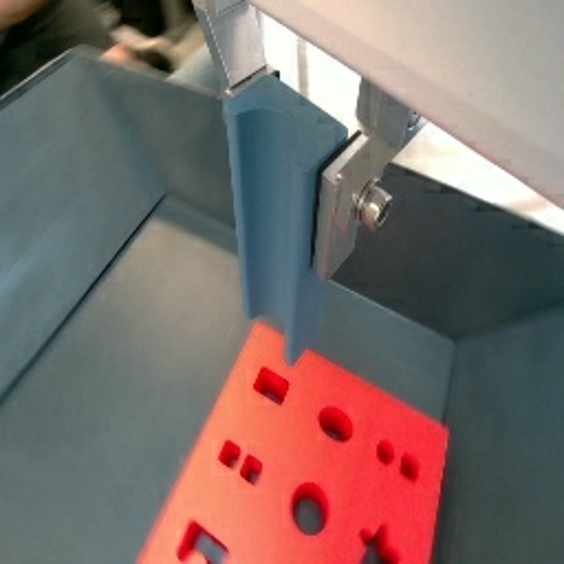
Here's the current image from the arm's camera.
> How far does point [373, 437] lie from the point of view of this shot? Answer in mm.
353 millimetres
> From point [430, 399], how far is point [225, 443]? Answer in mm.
254 millimetres
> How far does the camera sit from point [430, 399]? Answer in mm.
424 millimetres
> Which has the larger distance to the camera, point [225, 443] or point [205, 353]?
point [205, 353]
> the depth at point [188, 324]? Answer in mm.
475 millimetres
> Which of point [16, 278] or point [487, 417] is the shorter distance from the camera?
point [487, 417]
